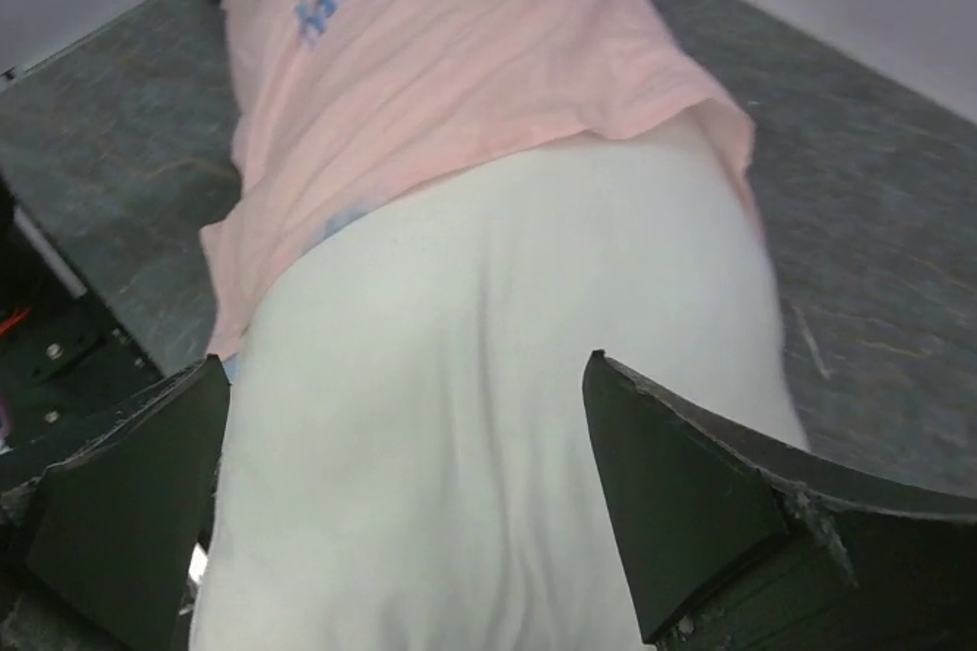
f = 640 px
- Hey, is the pink fabric at (429, 57) within 400 millimetres of your fingertips right now?
- Yes
